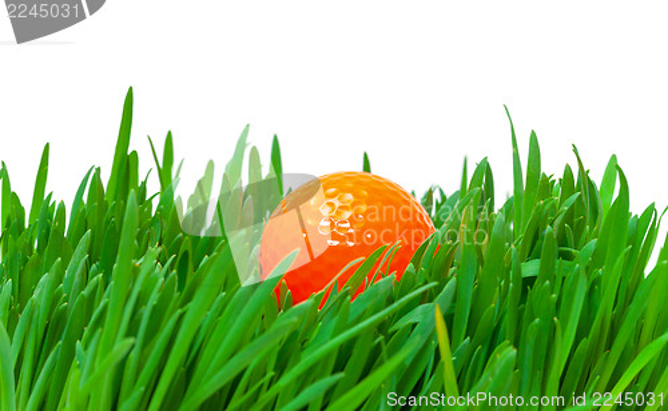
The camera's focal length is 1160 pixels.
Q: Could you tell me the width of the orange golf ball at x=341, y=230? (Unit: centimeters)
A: 4.1 cm.
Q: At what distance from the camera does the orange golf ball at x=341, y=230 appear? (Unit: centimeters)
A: 27.8 cm.
